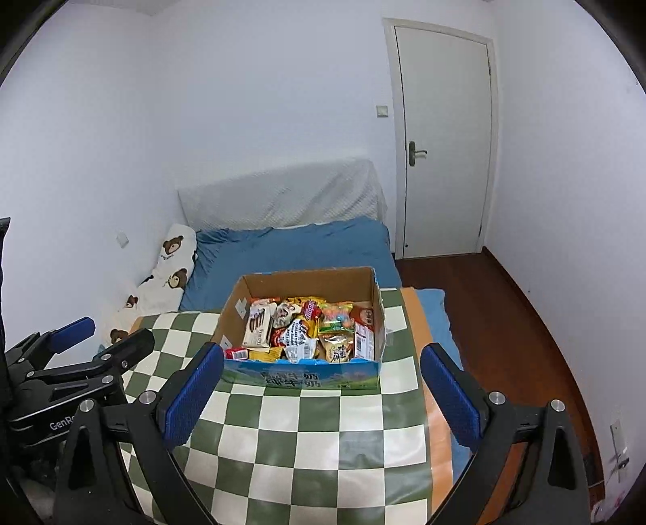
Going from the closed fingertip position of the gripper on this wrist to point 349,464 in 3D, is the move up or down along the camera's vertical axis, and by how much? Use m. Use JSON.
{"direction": "down", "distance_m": 0.309}

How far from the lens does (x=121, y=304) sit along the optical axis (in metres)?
1.171

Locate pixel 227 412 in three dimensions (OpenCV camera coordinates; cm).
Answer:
(-20.8, 30.8, 46.5)

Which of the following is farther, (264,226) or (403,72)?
(264,226)

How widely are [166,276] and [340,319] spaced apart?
4.442 feet

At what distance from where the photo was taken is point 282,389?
496 millimetres

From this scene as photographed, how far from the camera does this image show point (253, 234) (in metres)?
1.869

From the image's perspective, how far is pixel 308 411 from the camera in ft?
1.470

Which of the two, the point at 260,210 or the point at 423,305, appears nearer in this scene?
the point at 423,305

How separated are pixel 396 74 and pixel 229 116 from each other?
1.209m

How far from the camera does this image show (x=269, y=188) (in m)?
1.754

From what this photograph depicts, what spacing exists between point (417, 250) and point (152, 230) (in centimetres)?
222.5

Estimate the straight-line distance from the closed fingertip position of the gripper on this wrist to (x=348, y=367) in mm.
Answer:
311

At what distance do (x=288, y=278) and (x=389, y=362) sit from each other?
32.2 centimetres

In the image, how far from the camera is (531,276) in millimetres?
1313

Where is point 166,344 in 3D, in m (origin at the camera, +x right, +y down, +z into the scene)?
(-0.445, 0.203, 0.598)

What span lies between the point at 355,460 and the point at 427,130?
1.890 metres

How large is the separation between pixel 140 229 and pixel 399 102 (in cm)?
199.7

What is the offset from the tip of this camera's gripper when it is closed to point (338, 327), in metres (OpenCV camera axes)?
(0.037, 0.081, 0.406)

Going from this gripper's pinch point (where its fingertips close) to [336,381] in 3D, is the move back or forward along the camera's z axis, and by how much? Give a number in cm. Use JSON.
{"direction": "forward", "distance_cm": 32.2}

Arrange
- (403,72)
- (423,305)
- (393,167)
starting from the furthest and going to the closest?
(393,167)
(403,72)
(423,305)

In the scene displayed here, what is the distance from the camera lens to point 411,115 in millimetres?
1405

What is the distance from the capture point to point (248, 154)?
1.660 metres

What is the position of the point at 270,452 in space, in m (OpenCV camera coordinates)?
(-0.099, 0.349, 0.390)

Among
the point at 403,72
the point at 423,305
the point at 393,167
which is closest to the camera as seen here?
the point at 423,305

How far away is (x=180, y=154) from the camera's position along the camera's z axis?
1.641 m
